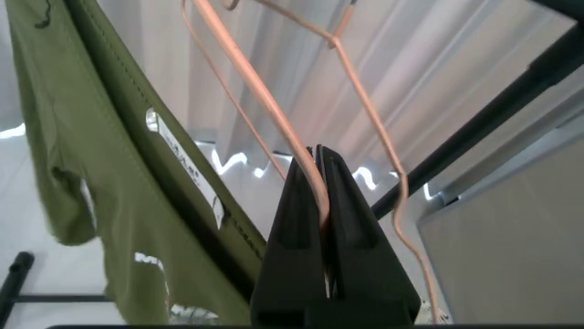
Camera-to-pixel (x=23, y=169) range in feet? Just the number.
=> 3.4
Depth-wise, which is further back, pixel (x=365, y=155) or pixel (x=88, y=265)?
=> pixel (x=365, y=155)
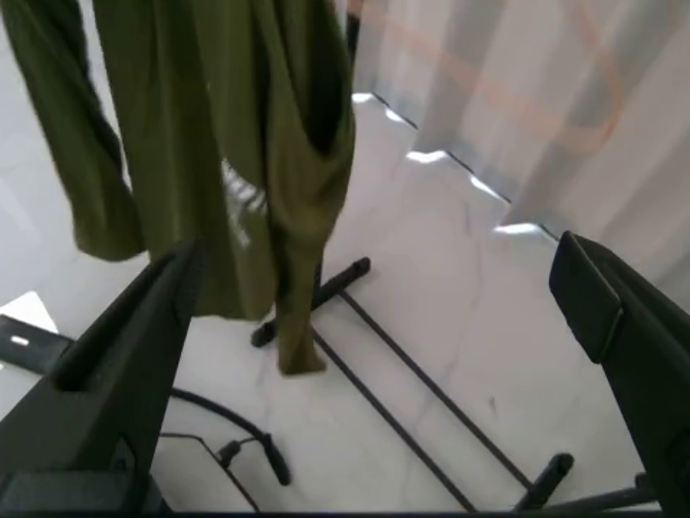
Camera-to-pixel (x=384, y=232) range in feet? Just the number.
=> 4.8
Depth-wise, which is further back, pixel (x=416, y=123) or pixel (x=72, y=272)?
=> pixel (x=416, y=123)
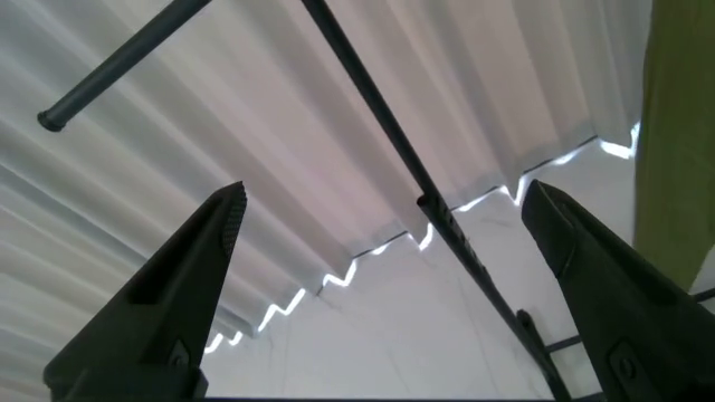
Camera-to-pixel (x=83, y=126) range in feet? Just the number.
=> 3.6
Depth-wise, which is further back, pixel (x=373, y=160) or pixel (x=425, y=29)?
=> pixel (x=373, y=160)
